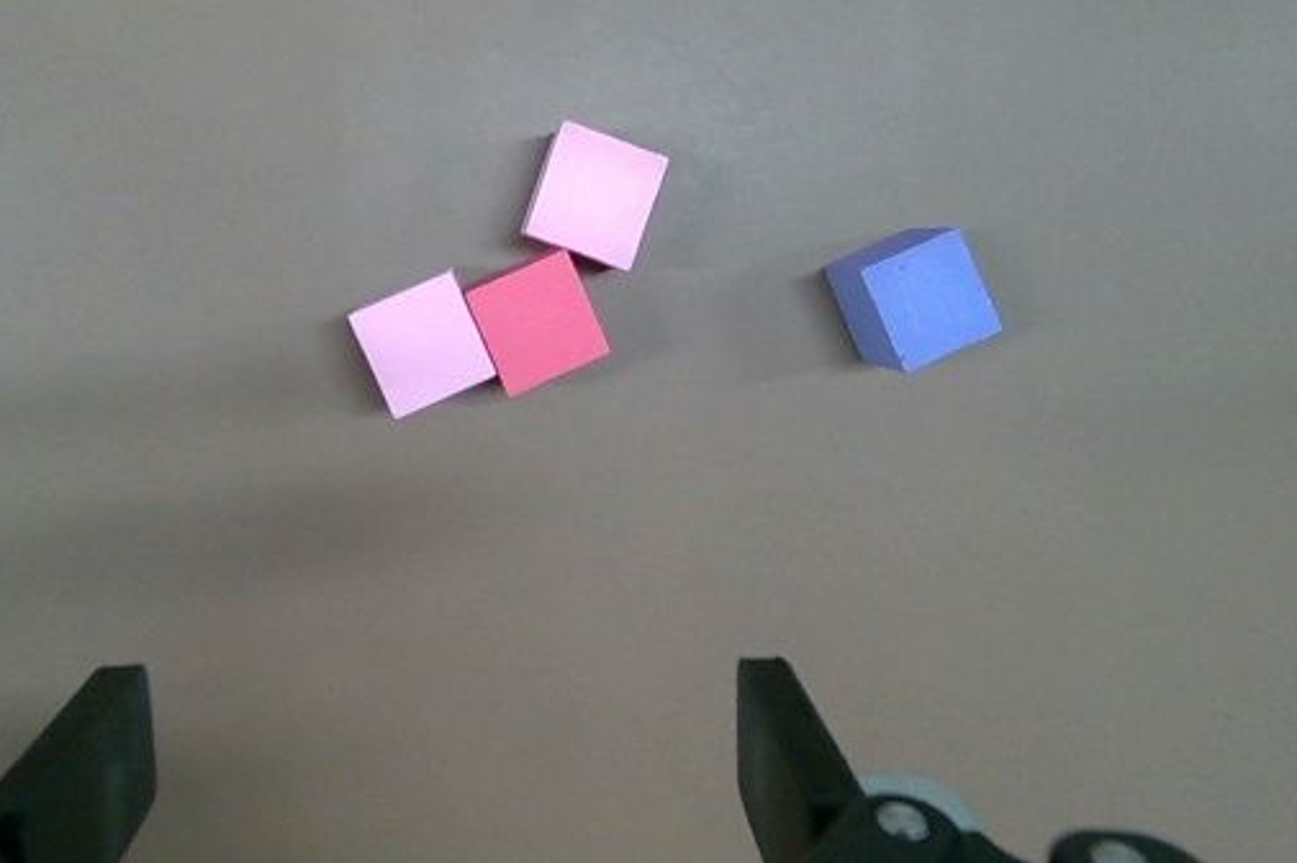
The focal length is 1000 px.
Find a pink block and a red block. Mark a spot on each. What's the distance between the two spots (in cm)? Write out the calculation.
Pink block: pixel (597, 186), depth ≈ 51.6 cm
Red block: pixel (535, 314), depth ≈ 52.0 cm
Gap across the image ≈ 7.4 cm
Depth gap = 52.0 − 51.6 = 0.4 cm
Distance = √(gap across the image² + depth gap²) = √(7.4² + 0.4²) = 7.4 cm
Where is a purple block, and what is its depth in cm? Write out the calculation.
Pixel: (910, 294)
Edges: (850, 325), (978, 271)
Span in the image = √((978 − 850)² + (325 − 271)²) = 139 px
Real span ≈ 7.3 cm
Distance = focal length × real span / span in the image = 1000 × 7.3 / 139 = 52.5 cm
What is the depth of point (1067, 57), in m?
0.580
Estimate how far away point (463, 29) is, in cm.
56.8
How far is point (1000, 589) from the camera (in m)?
0.603
